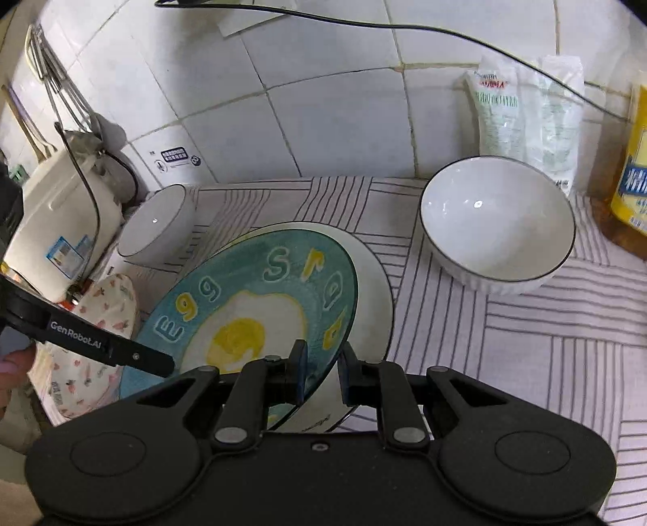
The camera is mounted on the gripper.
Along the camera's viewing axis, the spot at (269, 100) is 29.2 cm out.
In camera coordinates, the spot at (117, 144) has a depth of 40.6 cm.
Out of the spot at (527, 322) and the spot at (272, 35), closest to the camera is the spot at (527, 322).
